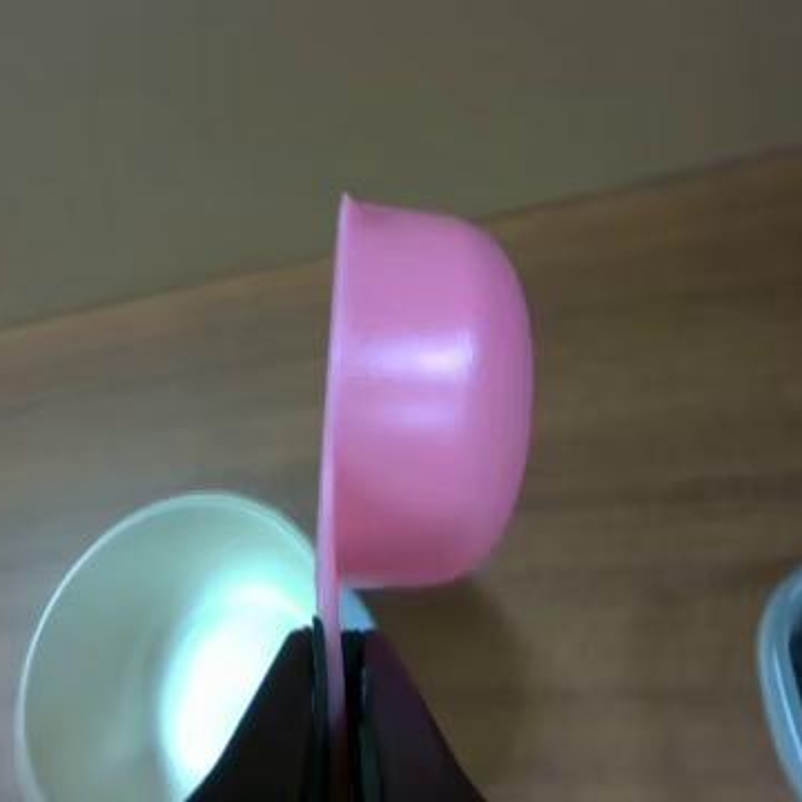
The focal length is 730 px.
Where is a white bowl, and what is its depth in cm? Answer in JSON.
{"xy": [181, 600], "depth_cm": 40.6}
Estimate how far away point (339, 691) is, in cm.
8.0
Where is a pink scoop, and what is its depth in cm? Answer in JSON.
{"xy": [428, 353], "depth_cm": 9.7}
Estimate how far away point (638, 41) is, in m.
0.409
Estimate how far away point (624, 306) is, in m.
0.461
